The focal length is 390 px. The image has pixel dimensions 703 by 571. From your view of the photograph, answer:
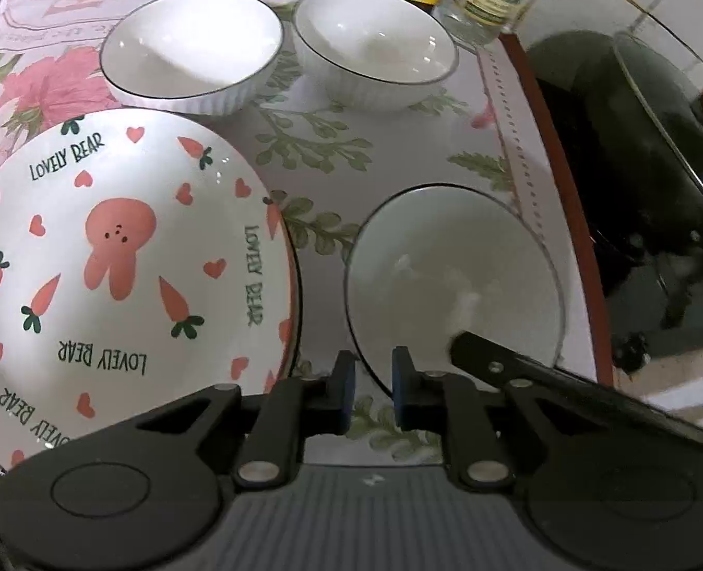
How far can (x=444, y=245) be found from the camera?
200 mm

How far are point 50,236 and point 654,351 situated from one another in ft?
1.936

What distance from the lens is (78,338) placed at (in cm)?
15.8

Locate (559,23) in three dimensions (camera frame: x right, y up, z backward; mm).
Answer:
(254, 324, -347)

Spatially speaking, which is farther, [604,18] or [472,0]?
[604,18]

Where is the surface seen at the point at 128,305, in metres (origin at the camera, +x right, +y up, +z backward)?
(-0.111, -0.011, -0.169)

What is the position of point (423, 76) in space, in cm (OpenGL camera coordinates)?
(5.1, 15.2, -25.0)

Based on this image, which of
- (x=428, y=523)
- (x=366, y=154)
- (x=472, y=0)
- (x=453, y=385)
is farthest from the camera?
(x=472, y=0)

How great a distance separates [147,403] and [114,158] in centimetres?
13.2

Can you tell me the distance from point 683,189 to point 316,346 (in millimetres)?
320

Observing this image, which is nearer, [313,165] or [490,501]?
[490,501]

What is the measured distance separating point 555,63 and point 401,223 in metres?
0.424

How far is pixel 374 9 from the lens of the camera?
9.75 inches

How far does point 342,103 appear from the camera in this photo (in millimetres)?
242

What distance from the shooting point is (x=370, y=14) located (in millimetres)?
250

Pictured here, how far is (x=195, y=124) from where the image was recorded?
0.588ft

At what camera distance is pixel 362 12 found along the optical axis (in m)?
0.248

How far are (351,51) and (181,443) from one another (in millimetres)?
295

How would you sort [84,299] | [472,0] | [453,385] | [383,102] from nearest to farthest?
[453,385]
[84,299]
[383,102]
[472,0]

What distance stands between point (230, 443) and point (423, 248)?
0.475 feet

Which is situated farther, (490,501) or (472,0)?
(472,0)

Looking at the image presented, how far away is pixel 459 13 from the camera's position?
312mm

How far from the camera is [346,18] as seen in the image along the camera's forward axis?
24.7cm
